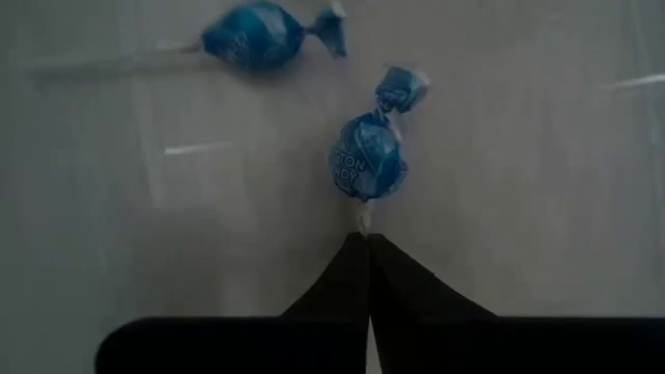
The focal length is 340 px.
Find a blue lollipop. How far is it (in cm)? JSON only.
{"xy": [255, 37], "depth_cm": 9.0}
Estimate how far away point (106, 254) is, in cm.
9.9
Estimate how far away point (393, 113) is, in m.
0.098
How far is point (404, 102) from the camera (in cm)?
9.2
